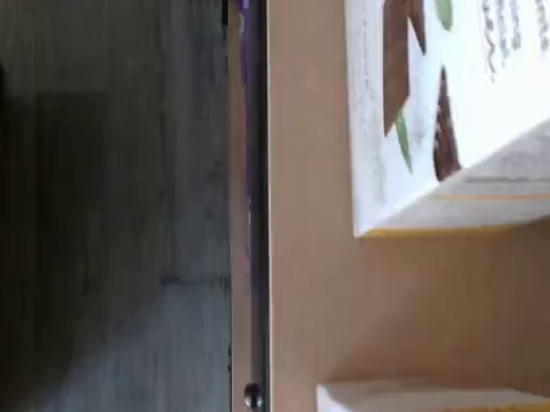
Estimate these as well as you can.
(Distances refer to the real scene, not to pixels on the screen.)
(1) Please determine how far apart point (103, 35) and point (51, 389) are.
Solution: 43.5 cm
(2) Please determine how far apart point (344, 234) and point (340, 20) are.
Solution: 7.8 cm
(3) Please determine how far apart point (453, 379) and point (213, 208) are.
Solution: 75.2 cm
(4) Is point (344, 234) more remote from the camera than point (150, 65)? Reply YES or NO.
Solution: NO
